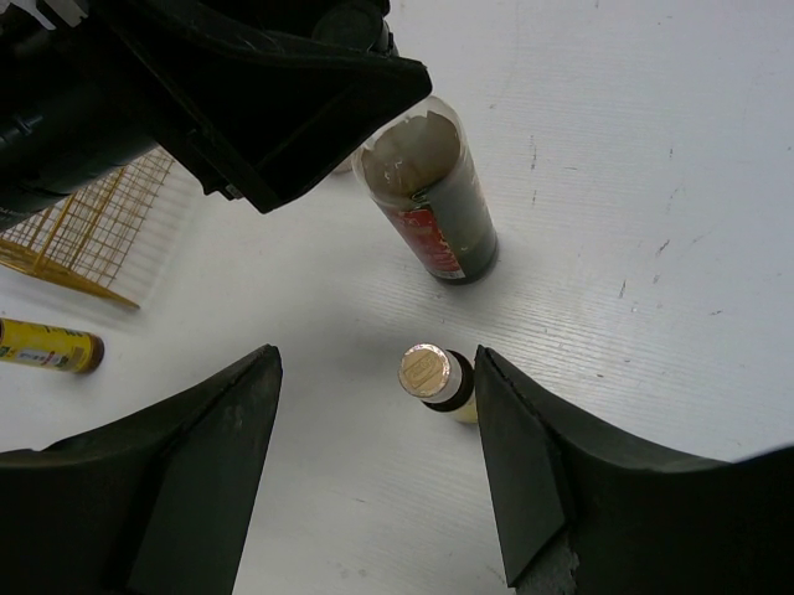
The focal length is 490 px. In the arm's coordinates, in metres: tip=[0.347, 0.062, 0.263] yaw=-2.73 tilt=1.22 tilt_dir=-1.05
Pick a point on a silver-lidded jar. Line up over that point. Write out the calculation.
Silver-lidded jar: at (437, 374)
Going straight down, the gripper lands at: (450, 400)
Error right in the picture ≈ -0.003 m
Error up in the picture ≈ 0.011 m
Picture right, in the arm's axes = (cos(yaw), sin(yaw)) = (cos(-2.73), sin(-2.73)) = (-0.916, -0.400)
Picture up, in the arm's axes = (-sin(yaw), cos(yaw)) = (0.400, -0.916)
Move = error right × picture right + error up × picture up = -0.003 × (-0.916, -0.400) + 0.011 × (0.400, -0.916) = (0.007, -0.009) m
New position = tip + move = (0.347, 0.062) + (0.007, -0.009) = (0.354, 0.053) m
Distance to move = √(0.007² + (-0.009)²) = 0.011 m
Lined up before moving (within 0.02 m)? 0.011 < 0.02, so yes
